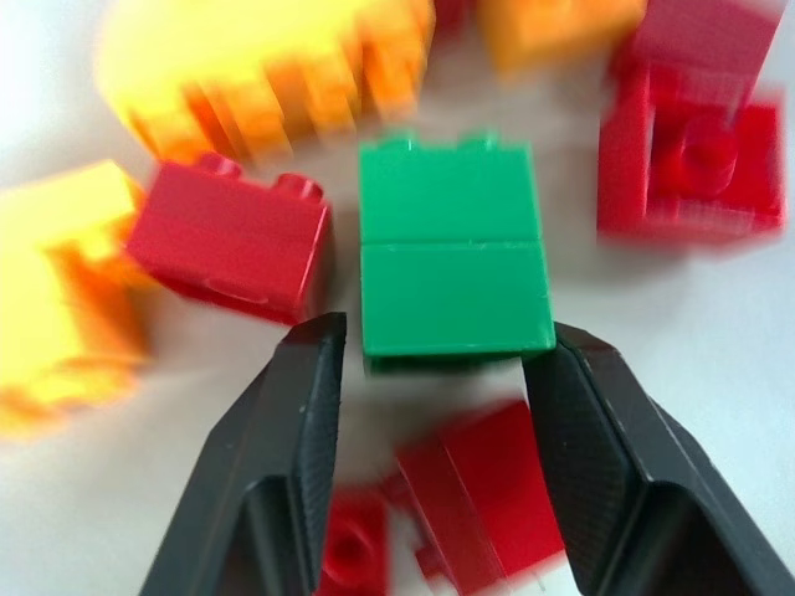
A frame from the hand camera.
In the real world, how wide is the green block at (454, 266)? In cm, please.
3.2 cm
